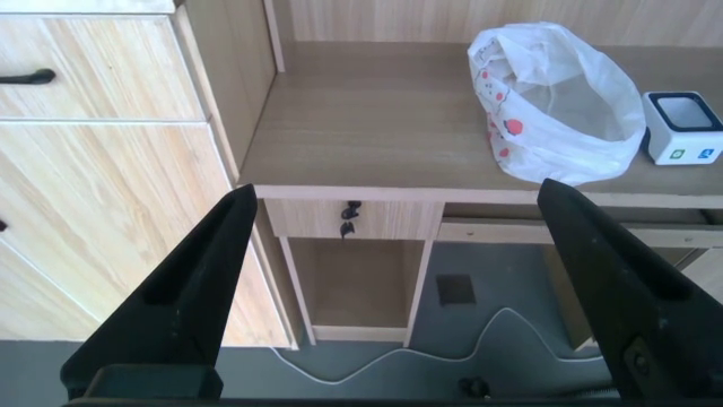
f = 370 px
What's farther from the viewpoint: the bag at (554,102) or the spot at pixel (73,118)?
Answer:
Probably the bag at (554,102).
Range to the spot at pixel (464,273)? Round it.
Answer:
The camera is 120 centimeters from the spot at pixel (464,273).
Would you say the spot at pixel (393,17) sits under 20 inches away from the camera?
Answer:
nope
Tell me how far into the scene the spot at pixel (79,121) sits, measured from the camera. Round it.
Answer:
Roughly 47 centimeters.
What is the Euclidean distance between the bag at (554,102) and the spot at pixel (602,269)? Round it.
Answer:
Best guess: 69 centimeters.
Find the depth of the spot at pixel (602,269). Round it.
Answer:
10 centimeters, roughly.
